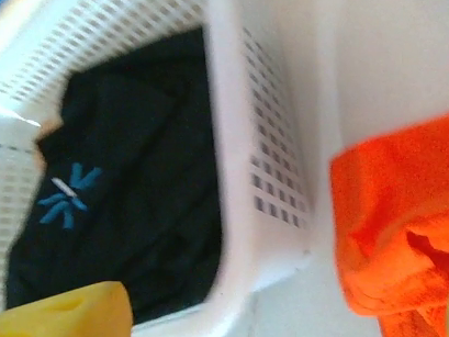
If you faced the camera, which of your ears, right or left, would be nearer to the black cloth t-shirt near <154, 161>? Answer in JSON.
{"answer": "right"}
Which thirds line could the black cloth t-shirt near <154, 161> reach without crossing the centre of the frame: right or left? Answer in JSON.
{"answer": "left"}
